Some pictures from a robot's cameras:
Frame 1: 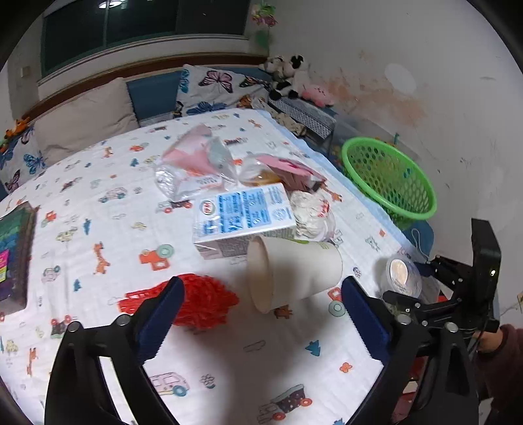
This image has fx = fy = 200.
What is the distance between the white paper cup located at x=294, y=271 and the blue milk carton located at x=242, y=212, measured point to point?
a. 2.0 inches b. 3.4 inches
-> b
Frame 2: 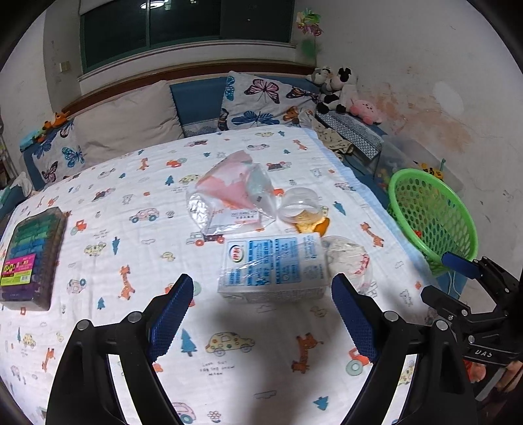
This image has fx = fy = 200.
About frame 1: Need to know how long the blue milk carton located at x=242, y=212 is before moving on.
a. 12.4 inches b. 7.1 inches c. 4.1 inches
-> c
